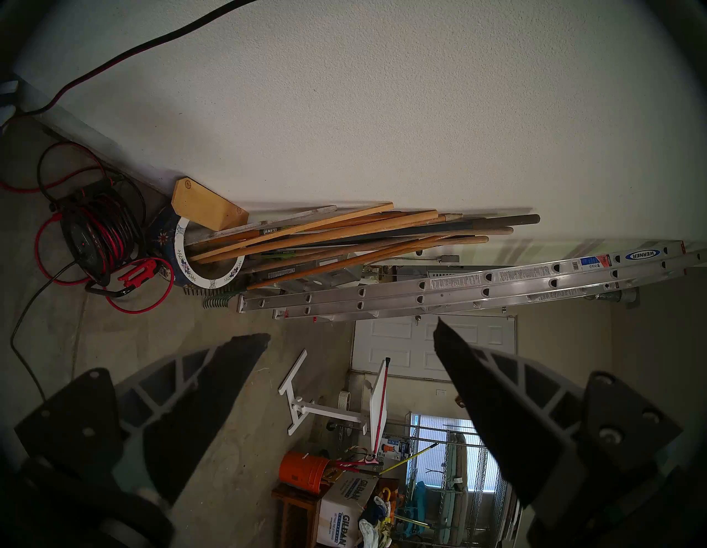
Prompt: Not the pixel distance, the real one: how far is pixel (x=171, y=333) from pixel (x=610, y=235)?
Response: about 209.8cm

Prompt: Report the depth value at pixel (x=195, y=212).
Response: about 97.4cm

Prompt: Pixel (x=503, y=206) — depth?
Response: about 93.5cm

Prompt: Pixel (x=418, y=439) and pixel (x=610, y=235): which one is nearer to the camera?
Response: pixel (x=610, y=235)

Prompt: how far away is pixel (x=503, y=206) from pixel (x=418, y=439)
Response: about 415.3cm

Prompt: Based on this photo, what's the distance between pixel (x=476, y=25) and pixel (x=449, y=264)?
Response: about 137.3cm

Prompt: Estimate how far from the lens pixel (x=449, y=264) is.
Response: about 161.7cm

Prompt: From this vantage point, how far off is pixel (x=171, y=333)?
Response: about 121.7cm

